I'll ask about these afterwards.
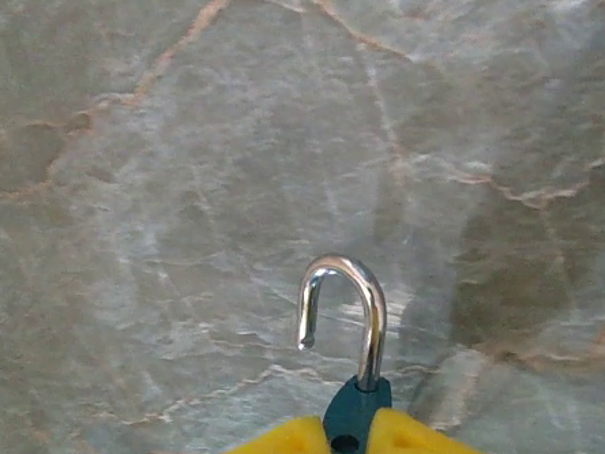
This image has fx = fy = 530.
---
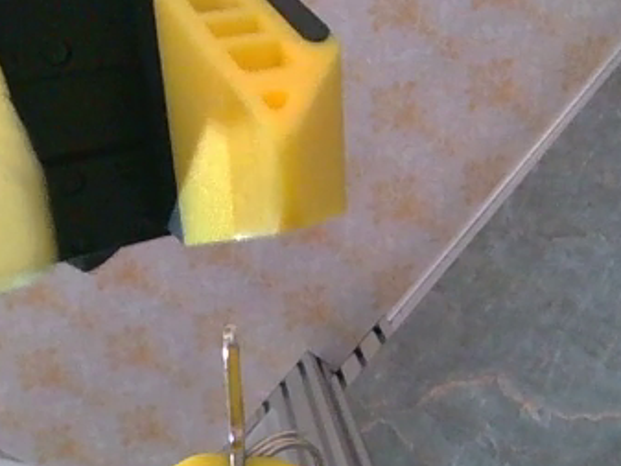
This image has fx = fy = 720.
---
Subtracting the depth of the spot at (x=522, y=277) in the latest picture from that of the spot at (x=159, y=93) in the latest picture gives -39.9 centimetres.
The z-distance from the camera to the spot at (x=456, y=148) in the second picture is 71.6 centimetres.
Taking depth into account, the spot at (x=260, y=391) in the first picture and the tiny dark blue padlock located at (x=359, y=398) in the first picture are 4.8 centimetres apart.
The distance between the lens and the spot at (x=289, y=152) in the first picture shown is 11.5 centimetres.
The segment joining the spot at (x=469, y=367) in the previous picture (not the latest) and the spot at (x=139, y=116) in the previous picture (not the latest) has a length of 9.6 centimetres.
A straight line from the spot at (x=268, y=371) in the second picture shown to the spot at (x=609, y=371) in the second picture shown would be 39.9 centimetres long.
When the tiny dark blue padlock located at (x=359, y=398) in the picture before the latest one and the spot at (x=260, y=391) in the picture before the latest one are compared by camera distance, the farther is the spot at (x=260, y=391) in the picture before the latest one.
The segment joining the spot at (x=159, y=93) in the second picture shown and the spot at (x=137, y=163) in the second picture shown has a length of 2.3 centimetres.
